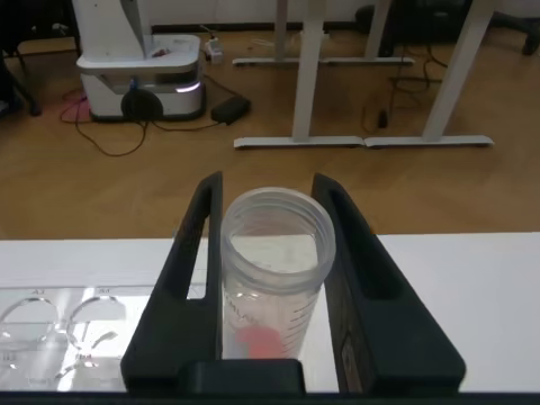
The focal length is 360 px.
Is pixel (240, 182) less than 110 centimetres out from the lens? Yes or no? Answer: no
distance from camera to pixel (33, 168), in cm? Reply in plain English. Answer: From the viewpoint of this photo, pixel (33, 168) is 147 centimetres away.
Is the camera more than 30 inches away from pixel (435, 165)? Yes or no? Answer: yes
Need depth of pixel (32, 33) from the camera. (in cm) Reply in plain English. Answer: In this image, the depth of pixel (32, 33) is roughly 218 centimetres.
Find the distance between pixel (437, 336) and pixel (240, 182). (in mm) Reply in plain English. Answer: In the real scene, pixel (437, 336) and pixel (240, 182) are separated by 1400 millimetres, point to point.
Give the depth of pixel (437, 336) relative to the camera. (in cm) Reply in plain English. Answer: From where the picture was taken, pixel (437, 336) is about 8 centimetres away.
